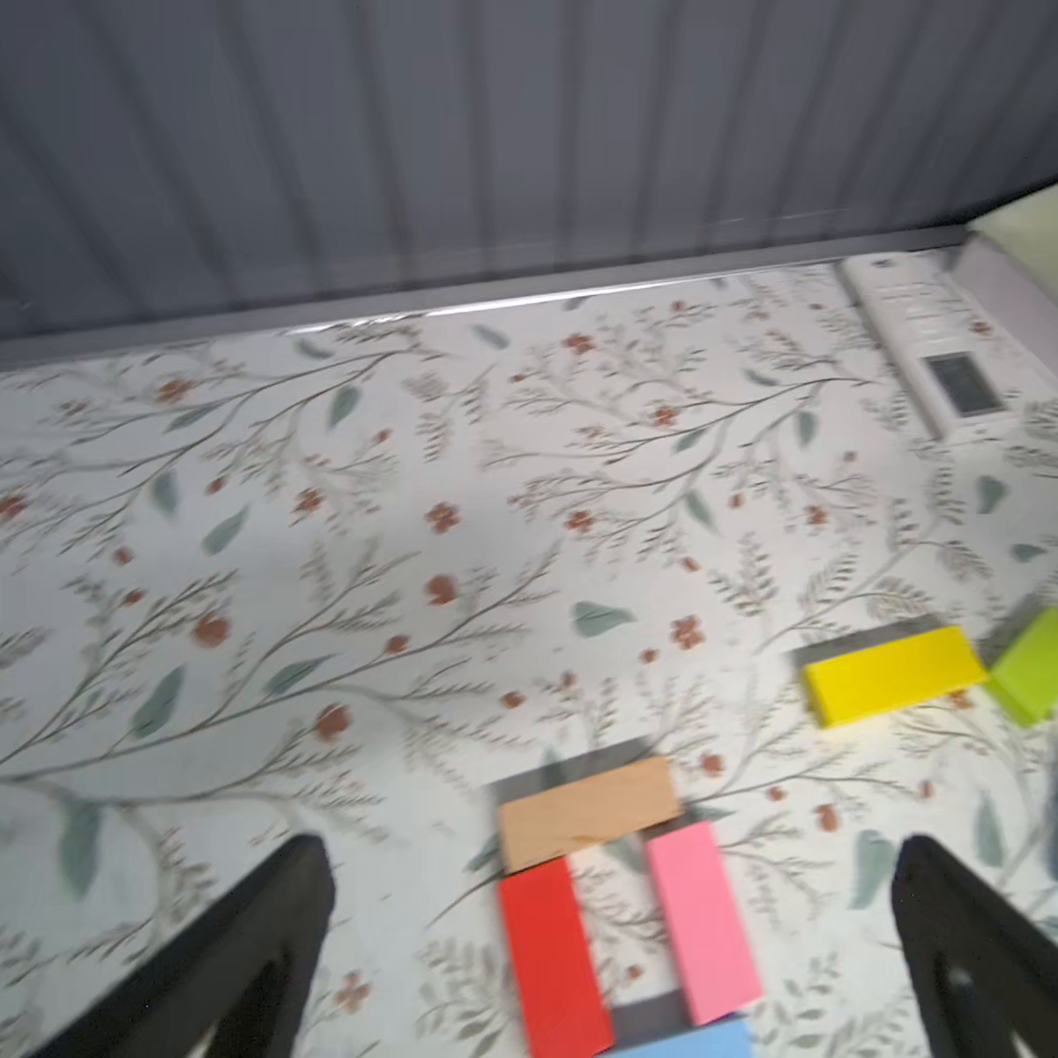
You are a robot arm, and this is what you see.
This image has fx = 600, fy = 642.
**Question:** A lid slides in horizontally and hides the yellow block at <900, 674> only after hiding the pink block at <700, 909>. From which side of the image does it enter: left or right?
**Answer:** left

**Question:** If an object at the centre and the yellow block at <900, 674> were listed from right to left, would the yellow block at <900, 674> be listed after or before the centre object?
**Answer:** before

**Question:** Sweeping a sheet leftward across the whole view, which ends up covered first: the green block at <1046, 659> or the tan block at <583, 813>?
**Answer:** the green block

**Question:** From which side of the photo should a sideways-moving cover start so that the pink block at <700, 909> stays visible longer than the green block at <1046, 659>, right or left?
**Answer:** right

